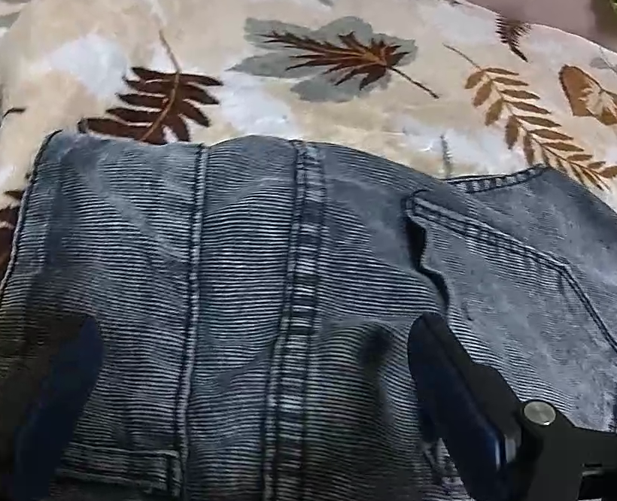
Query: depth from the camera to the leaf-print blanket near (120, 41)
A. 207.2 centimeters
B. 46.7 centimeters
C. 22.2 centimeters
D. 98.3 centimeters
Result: C
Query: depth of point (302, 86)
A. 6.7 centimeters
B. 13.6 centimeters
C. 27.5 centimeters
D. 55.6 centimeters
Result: C
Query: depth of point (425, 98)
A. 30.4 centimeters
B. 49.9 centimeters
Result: A
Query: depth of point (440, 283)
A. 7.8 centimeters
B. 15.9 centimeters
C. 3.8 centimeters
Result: B
